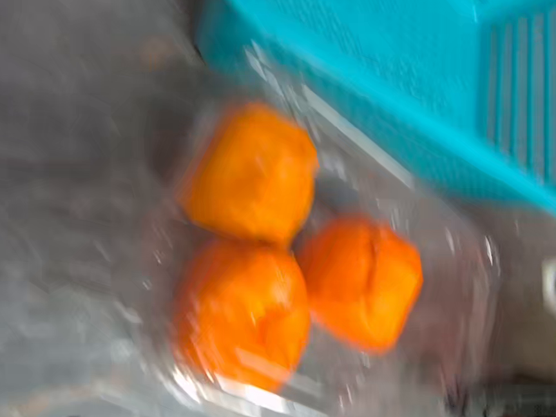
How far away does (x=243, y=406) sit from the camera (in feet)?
0.843

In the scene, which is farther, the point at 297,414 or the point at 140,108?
the point at 297,414

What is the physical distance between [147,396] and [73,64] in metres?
0.165

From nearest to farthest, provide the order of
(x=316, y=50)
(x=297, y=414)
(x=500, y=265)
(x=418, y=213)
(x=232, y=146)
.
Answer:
(x=316, y=50) < (x=232, y=146) < (x=297, y=414) < (x=418, y=213) < (x=500, y=265)

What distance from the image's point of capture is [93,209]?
0.223 metres

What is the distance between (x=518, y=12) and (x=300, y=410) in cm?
40.5

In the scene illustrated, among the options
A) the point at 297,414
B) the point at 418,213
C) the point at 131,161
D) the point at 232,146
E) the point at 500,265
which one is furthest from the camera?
the point at 500,265

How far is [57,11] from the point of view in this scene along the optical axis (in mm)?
223

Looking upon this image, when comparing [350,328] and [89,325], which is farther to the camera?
[350,328]

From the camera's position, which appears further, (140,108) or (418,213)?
(418,213)

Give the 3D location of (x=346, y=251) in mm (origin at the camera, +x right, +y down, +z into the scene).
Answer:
(38, 22, 239)

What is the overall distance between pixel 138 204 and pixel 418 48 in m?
0.282

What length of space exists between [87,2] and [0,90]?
6.4 centimetres

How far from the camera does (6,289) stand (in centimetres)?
20.0

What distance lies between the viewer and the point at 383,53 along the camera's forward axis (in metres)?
0.352

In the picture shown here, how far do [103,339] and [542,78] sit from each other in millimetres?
407

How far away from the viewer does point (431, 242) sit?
14.53 inches

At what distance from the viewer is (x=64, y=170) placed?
0.715ft

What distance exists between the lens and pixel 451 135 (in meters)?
0.241

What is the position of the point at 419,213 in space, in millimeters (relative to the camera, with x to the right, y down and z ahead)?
(120, 3, 363)

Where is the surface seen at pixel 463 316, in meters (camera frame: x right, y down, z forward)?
(0.164, 0.089, 0.382)

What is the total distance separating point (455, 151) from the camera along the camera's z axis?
0.255 m

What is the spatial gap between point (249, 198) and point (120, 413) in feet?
0.388
